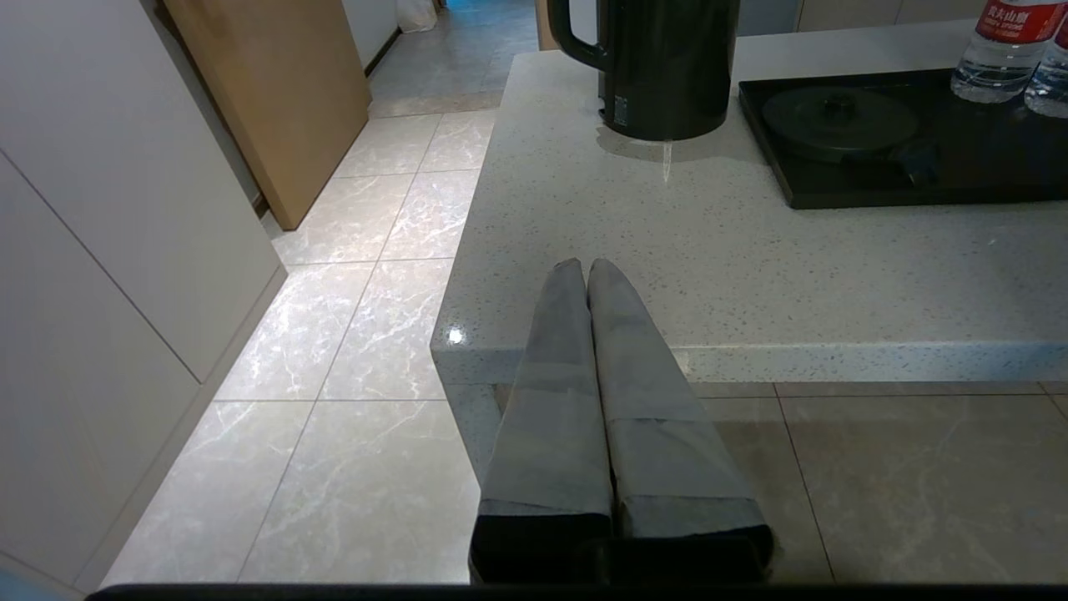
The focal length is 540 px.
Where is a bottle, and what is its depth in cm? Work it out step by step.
Location: (1018, 23)
Edge pixels: (976, 30), (1038, 61)
Span in the image = √((1038 - 976)² + (61 - 30)²) = 69 px
True span ≈ 6.2 cm
Depth = focal length × true span / span in the image = 540 × 6.2 / 69 = 48.5 cm
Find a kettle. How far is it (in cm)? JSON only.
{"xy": [662, 55], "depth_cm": 50.4}
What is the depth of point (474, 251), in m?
0.48
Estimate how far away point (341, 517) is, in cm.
124.8
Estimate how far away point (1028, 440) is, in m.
1.09
